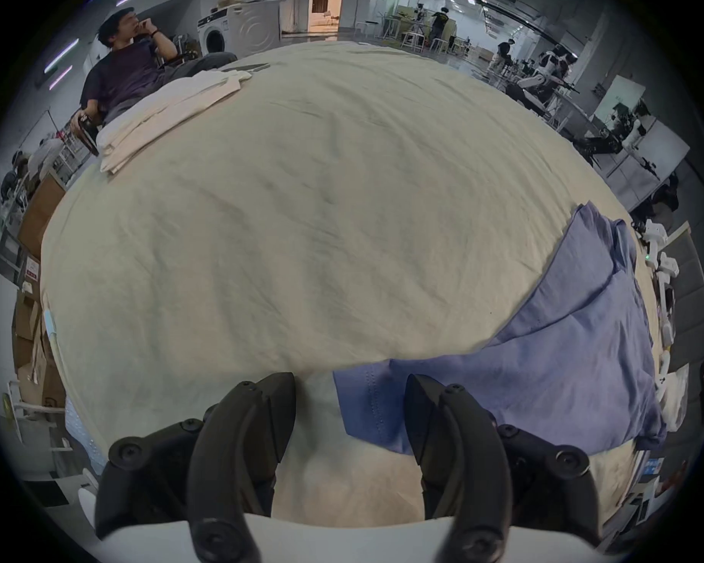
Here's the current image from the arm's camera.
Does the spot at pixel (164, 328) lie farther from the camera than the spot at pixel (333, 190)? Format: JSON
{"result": false}
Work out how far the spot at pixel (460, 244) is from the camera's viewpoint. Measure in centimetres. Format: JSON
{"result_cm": 15.3}
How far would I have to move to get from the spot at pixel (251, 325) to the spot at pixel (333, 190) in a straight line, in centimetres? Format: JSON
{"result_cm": 11.5}
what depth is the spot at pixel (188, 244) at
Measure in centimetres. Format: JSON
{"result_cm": 13.2}
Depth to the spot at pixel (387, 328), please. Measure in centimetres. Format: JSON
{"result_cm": 12.7}
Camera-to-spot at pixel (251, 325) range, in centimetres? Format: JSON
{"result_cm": 11.8}
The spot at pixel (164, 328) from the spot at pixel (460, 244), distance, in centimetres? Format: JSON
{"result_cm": 22.5}
